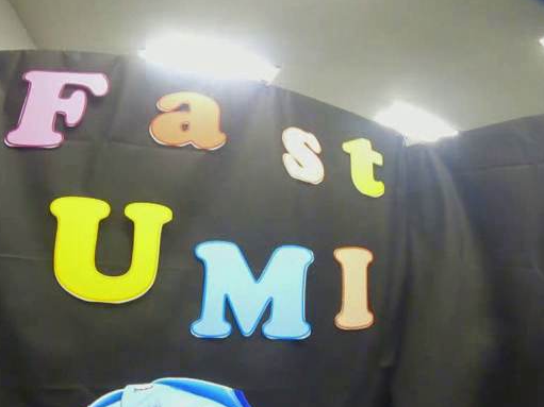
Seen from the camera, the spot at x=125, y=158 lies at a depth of 92.7cm.
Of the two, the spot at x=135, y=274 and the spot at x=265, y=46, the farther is the spot at x=265, y=46.
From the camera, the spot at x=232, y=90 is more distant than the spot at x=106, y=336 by 44.7cm.
